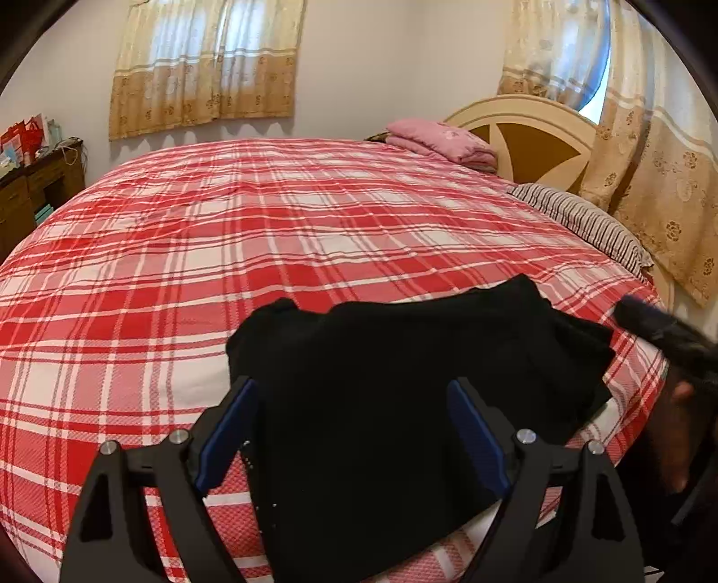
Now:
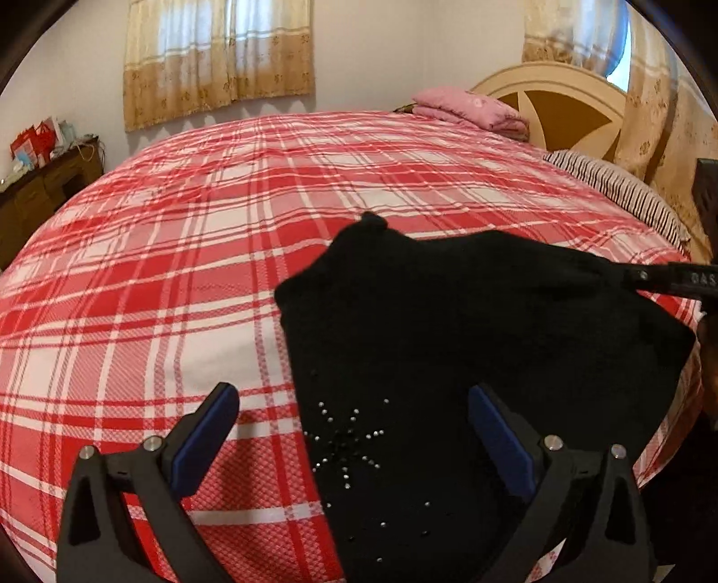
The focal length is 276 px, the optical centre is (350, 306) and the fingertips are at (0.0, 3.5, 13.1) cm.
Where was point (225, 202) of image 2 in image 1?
[202, 240]
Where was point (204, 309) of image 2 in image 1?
[188, 341]
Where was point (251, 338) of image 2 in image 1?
[226, 367]
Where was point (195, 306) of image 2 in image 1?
[180, 337]
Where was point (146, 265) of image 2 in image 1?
[136, 296]
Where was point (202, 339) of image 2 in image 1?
[187, 366]
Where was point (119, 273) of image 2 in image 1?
[111, 300]
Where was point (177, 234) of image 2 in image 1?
[160, 269]
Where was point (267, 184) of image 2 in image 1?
[239, 225]
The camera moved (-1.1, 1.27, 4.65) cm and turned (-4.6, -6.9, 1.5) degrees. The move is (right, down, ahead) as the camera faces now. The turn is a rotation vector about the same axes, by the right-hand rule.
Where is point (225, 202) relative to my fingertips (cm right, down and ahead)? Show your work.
In image 1: (202, 240)
Lens distortion: too large to triangulate
Estimated depth ≈ 26.5 cm
Right of the camera ≈ -13.8 cm
Down from the camera ≈ -11.5 cm
From the fingertips = (right, down, depth) − fingertips = (-13.8, -11.5, 26.5) − (0.0, 3.5, 13.1) = (-13.8, -15.0, 13.4) cm
Would the fingertips close on that exact spot? no
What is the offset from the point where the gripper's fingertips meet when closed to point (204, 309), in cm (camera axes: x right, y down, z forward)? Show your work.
In image 1: (188, 341)
Lens distortion: too large to triangulate
Estimated depth ≈ 15.4 cm
Right of the camera ≈ -9.1 cm
Down from the camera ≈ 0.2 cm
From the fingertips = (right, down, depth) − fingertips = (-9.1, 0.2, 15.4) − (0.0, 3.5, 13.1) = (-9.1, -3.3, 2.3) cm
Would the fingertips close on that exact spot? no
